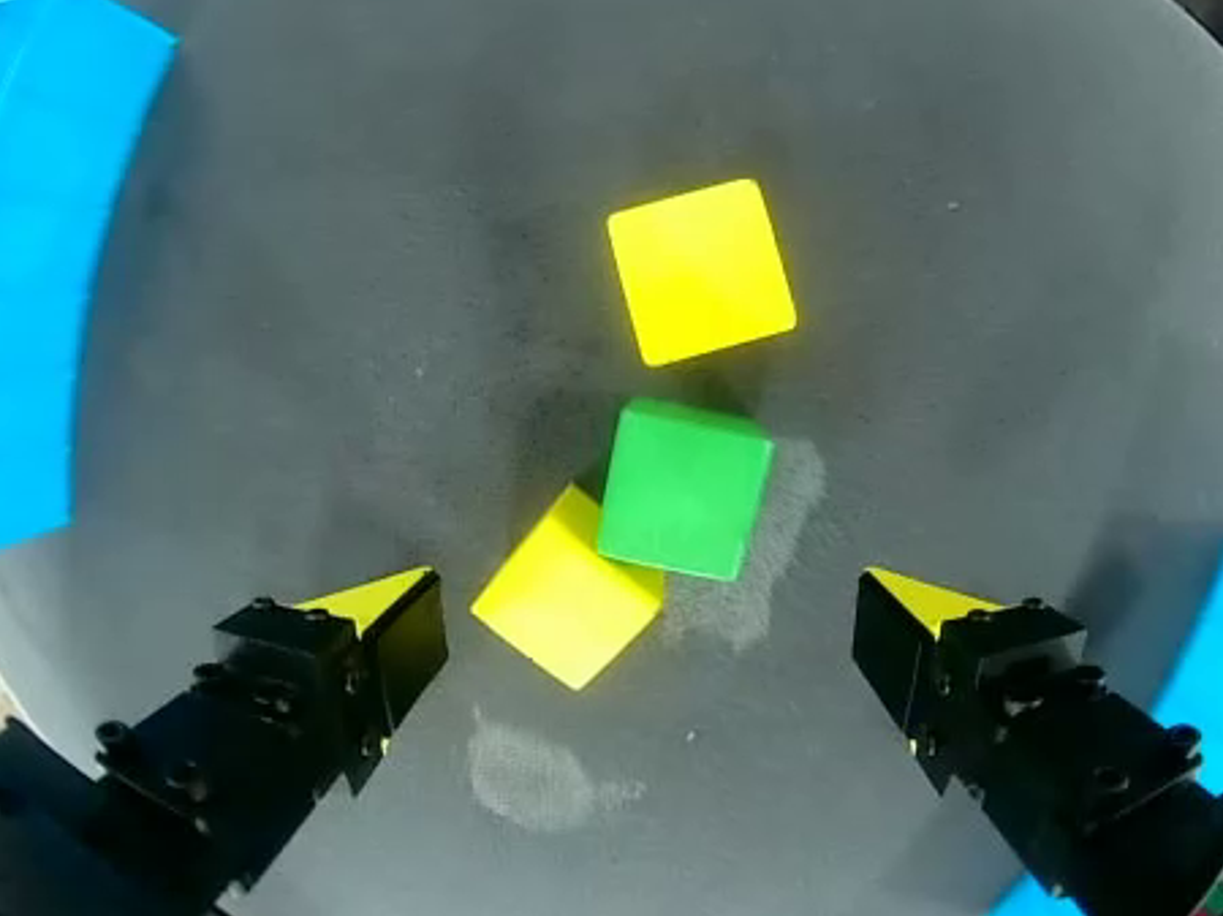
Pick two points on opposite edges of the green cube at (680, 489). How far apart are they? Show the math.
Actual size: about 2.9 cm
Opposite edges: (608, 473), (759, 508)
Size in pixels = sqrt((759 - 608)^2 + (508 - 473)^2) = 155 px
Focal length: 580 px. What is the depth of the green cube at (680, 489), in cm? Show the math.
Depth = focal length * actual size / size in pixels = 580 * 2.9 / 155 = 10.9 cm
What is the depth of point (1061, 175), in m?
0.123
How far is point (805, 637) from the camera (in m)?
0.134
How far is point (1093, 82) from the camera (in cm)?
12.0
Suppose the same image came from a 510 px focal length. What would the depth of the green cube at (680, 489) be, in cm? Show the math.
Depth = focal length * actual size / size in pixels = 510 * 2.9 / 155 = 9.5 cm
